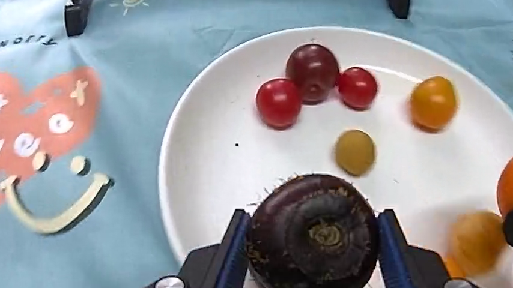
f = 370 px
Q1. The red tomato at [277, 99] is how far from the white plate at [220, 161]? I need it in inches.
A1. 2.1 in.

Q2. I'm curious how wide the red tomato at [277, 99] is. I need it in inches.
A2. 1.1 in.

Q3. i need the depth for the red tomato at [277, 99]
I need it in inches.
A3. 9.2 in.

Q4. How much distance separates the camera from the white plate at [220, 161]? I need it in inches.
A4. 8.6 in.

